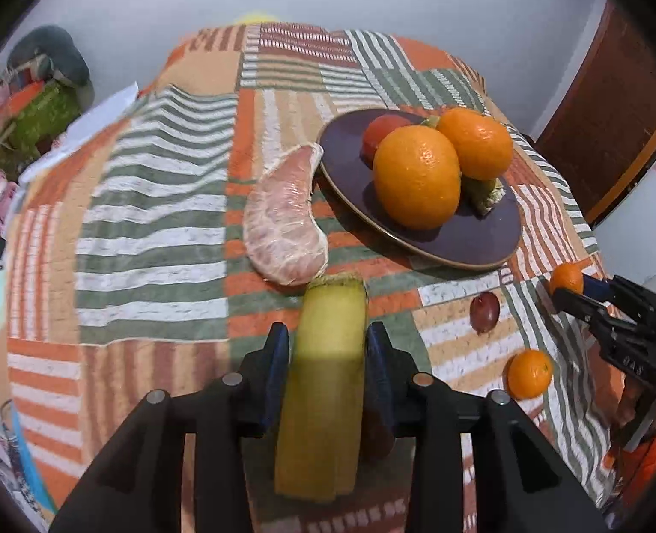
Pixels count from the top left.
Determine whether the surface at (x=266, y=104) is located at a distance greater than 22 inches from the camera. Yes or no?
no

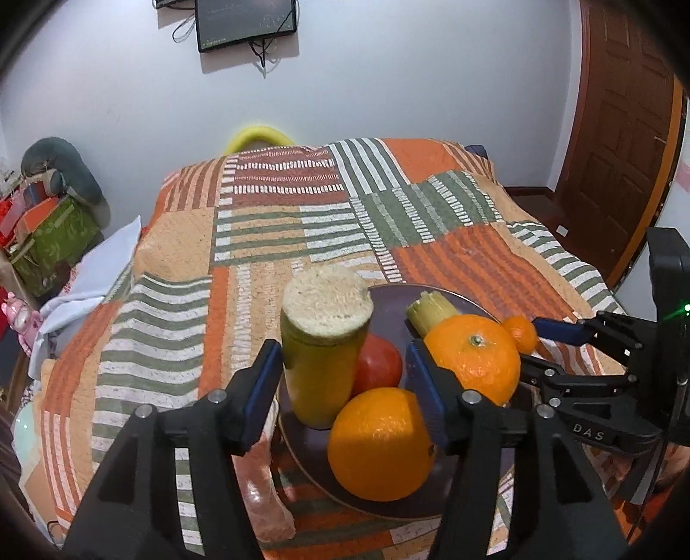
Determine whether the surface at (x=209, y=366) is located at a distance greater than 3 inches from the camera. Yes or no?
yes

